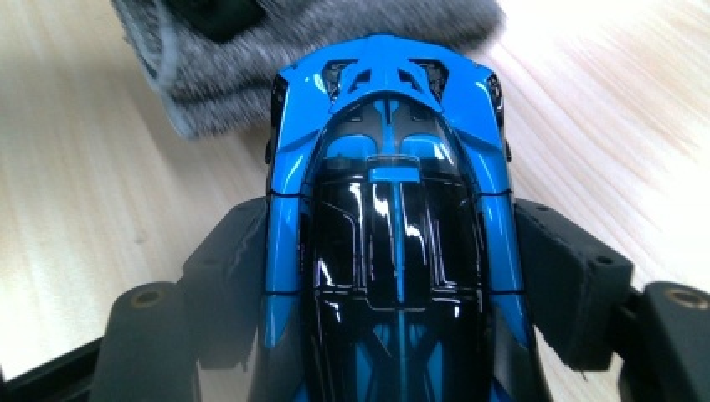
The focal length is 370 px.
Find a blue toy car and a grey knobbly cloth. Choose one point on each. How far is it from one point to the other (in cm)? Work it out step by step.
Blue toy car: pixel (396, 324), depth ≈ 7.2 cm
Grey knobbly cloth: pixel (210, 77), depth ≈ 13.9 cm
Offset across the image ≈ 9.6 cm
Depth offset = 13.9 − 7.2 = 6.7 cm
Straight-line distance = √(offset across the image² + depth offset²) = √(9.6² + 6.7²) = 11.7 cm
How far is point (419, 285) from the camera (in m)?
0.074
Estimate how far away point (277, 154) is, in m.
0.086
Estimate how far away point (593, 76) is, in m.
0.212
